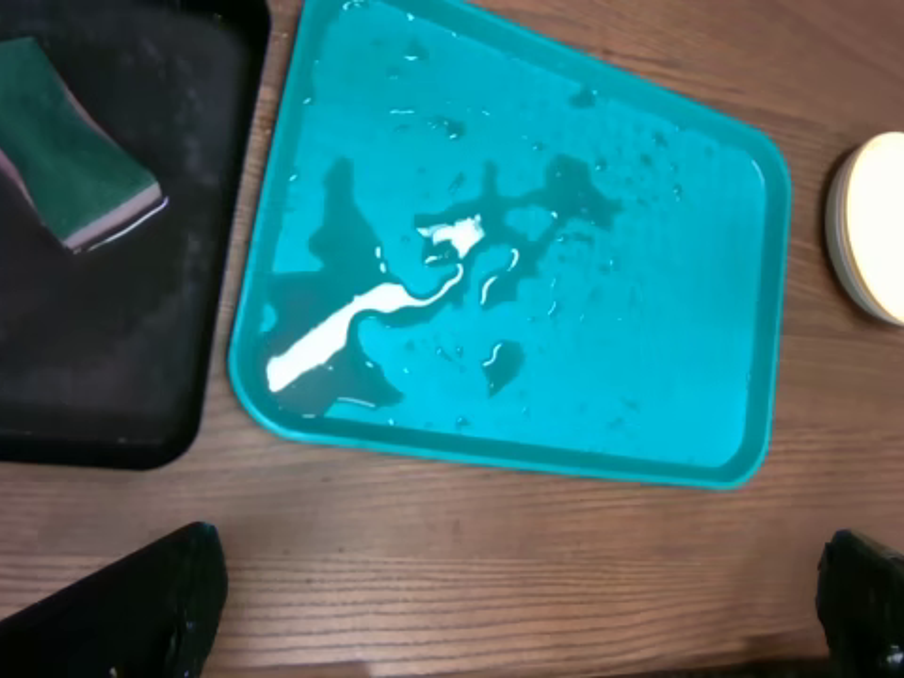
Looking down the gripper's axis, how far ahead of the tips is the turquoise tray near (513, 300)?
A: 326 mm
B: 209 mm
A
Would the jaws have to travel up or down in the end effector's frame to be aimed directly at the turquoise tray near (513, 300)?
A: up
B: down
B
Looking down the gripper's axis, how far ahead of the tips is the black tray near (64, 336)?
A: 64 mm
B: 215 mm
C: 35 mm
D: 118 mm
B
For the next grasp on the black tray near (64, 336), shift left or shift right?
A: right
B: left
B
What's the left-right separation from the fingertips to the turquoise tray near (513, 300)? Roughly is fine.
6 mm left.
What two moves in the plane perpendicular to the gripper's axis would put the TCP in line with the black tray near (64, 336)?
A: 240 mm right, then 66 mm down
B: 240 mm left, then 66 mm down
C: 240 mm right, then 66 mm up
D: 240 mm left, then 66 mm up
B
